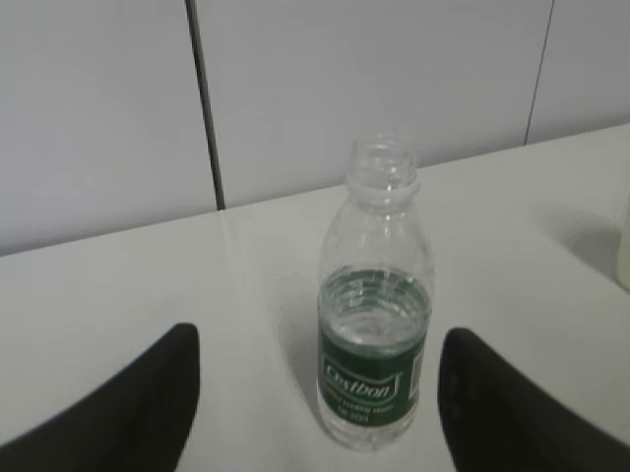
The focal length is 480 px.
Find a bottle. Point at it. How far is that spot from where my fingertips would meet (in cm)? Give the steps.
Where the fingertips would meet: at (324, 347), depth ≈ 12.0 cm
Bottle: at (376, 324), depth ≈ 22.8 cm
Forward = object depth − fingertip depth = 22.8 − 12.0 = 10.8 cm
Right of the fingertips ≈ 2.7 cm
Down from the fingertips ≈ 1.8 cm
Total distance = √(forward² + right² + down²) = √(10.8² + 2.7² + 1.8²) = 11.3 cm
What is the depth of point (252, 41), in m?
0.439
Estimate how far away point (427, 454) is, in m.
0.267
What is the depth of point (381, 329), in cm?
22.7
